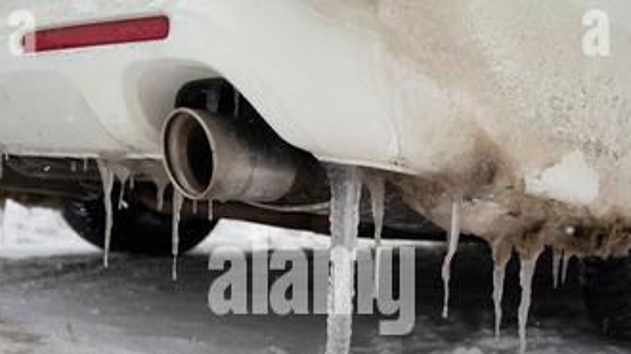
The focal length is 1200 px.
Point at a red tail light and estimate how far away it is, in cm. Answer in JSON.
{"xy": [96, 35], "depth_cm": 100.3}
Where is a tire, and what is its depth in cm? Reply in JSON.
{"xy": [134, 228], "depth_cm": 209.5}
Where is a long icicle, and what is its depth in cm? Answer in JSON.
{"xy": [341, 280], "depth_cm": 108.0}
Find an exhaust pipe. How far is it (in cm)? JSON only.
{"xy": [232, 159], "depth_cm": 102.1}
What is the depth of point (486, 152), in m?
1.02
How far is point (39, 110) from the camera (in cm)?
111.3
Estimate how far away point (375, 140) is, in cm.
97.7
